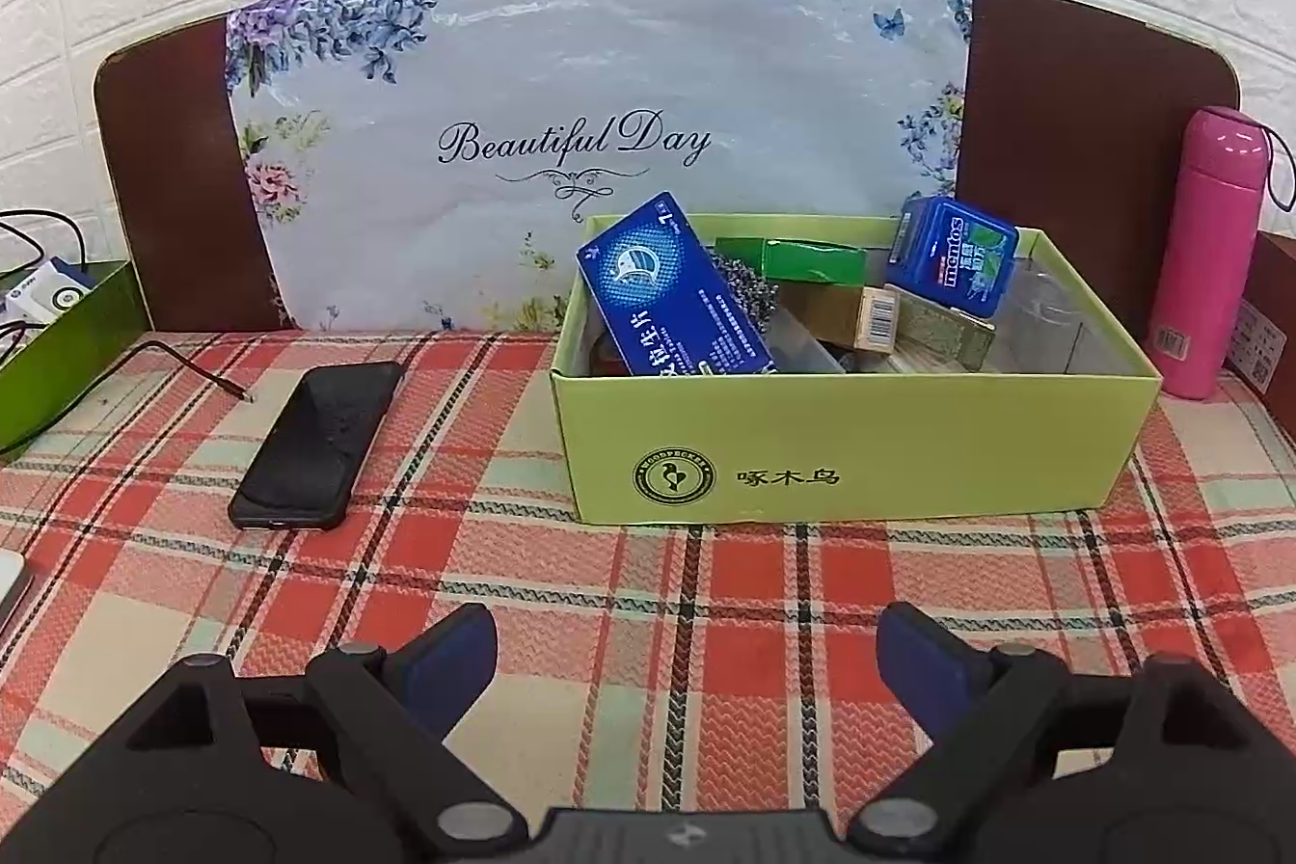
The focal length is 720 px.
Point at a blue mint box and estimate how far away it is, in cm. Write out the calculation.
Position in the image: (671, 313)
Endpoints: (617, 346), (722, 278)
Apparent size = √((722 − 617)² + (346 − 278)²) = 125 px
Actual size ≈ 5.6 cm
Depth = focal length × actual size ÷ apparent size = 720 × 5.6 ÷ 125 = 32.3 cm
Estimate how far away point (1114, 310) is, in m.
0.45
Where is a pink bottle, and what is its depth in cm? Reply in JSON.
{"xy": [1223, 174], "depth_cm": 33.0}
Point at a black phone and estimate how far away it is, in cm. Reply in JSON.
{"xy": [301, 474], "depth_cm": 35.4}
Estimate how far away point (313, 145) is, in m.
0.41
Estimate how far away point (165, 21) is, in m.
0.36
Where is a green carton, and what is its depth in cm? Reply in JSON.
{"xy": [810, 448], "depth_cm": 30.6}
